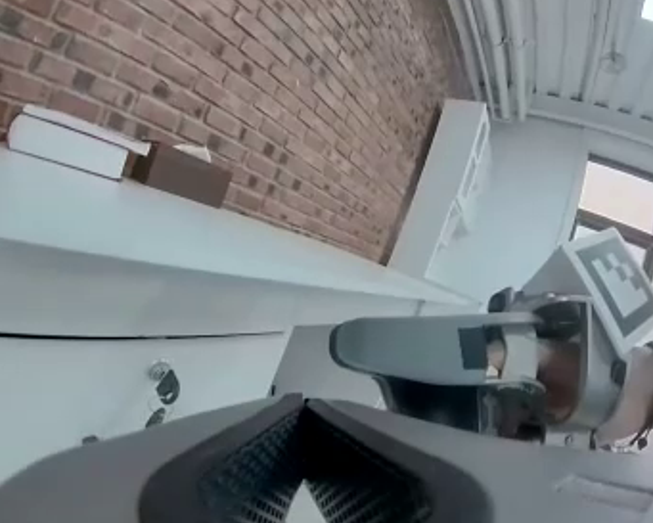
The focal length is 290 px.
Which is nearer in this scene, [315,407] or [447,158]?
[315,407]

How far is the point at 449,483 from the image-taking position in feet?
0.179

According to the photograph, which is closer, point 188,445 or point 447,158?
point 188,445

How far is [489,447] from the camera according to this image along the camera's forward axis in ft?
0.220

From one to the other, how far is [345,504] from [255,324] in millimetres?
223

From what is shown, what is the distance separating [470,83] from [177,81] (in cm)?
269.9

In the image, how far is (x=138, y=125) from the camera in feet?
1.864

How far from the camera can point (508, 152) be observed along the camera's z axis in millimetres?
2655

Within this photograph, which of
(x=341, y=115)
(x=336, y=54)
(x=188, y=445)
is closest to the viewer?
(x=188, y=445)

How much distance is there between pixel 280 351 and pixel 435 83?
2.073 m

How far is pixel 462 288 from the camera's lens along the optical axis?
2.674 meters

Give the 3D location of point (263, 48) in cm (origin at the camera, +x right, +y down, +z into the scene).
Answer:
(-18.1, -64.6, 74.2)

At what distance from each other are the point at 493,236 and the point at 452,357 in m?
2.958

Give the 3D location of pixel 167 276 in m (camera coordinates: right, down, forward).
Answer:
(-0.117, 0.012, 0.194)

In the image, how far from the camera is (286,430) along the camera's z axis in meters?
0.091

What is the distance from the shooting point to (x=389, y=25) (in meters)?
1.153

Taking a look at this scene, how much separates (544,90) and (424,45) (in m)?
2.116

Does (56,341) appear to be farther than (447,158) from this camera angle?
No

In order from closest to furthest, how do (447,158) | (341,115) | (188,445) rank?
(188,445) < (341,115) < (447,158)

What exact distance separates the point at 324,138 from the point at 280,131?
0.237m

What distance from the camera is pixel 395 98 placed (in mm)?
1401

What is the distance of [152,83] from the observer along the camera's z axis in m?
0.552

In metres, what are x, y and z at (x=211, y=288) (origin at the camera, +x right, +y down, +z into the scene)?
(-0.095, 0.023, 0.228)
